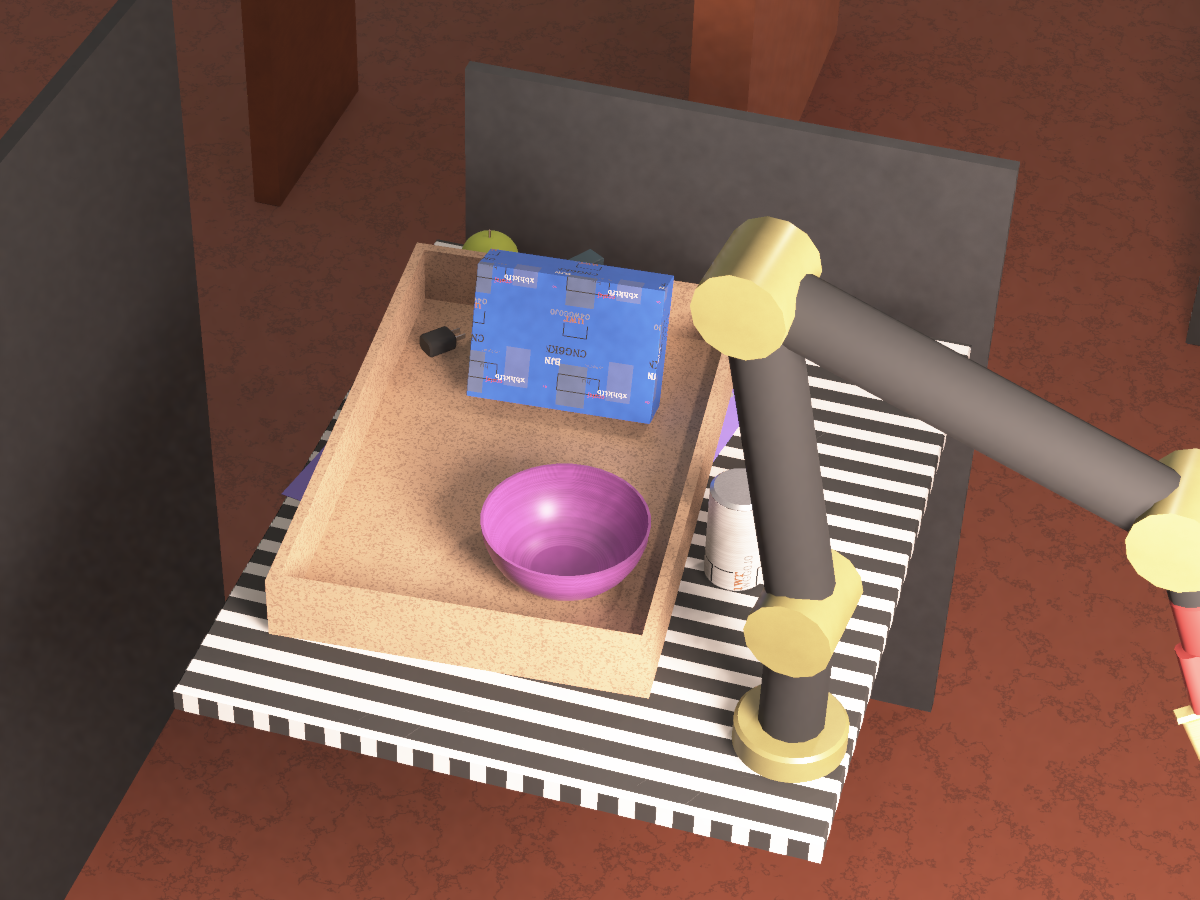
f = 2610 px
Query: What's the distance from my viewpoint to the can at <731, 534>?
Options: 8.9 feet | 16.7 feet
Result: 8.9 feet
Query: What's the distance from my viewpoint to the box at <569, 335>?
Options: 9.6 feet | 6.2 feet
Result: 9.6 feet
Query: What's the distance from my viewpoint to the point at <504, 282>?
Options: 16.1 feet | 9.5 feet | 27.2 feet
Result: 9.5 feet
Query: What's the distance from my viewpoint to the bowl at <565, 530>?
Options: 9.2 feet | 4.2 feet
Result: 9.2 feet
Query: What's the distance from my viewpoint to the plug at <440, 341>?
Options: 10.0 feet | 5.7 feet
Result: 10.0 feet
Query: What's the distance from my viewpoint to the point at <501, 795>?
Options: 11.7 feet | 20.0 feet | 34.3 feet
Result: 11.7 feet
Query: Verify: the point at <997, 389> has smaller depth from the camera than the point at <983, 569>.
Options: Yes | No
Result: Yes
